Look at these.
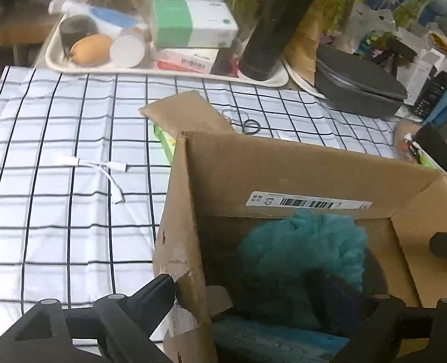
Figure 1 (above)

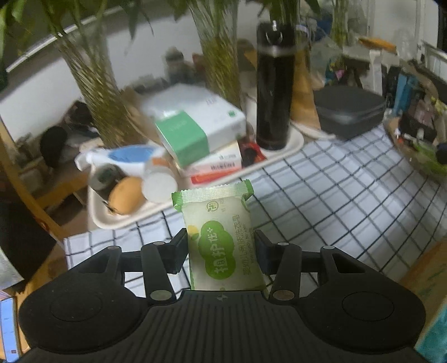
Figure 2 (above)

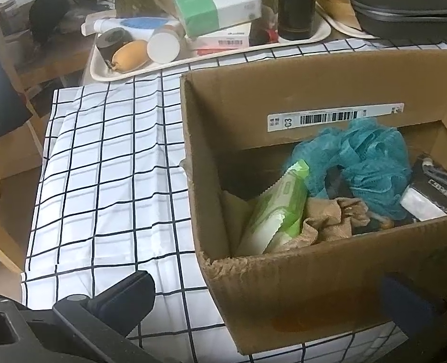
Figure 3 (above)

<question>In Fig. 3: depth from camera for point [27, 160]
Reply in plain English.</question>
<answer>It's 109.1 centimetres away.</answer>
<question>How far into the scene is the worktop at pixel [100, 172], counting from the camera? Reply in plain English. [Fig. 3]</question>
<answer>That's 43.8 centimetres.</answer>
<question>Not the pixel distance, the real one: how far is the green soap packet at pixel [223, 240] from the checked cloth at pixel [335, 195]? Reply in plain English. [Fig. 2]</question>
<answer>Just about 25.4 centimetres.</answer>
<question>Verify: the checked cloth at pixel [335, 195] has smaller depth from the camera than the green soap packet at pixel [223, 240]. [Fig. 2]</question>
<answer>no</answer>
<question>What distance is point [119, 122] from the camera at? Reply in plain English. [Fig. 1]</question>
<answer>It's about 38.9 centimetres away.</answer>
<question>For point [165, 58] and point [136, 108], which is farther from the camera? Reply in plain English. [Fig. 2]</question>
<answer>Point [165, 58] is further.</answer>
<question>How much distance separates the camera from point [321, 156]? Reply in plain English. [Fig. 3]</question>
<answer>That's 26.9 centimetres.</answer>
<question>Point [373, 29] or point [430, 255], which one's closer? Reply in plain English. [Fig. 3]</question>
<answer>I'd say point [430, 255].</answer>
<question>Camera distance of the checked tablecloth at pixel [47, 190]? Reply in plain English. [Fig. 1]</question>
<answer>Looks like 30.2 centimetres.</answer>
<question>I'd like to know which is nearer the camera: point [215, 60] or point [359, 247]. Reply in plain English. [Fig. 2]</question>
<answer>I'd say point [359, 247].</answer>
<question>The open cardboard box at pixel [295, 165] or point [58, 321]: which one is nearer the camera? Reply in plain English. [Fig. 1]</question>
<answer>It's point [58, 321].</answer>
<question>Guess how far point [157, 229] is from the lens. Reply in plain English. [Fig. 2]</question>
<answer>Looks like 30.0 centimetres.</answer>
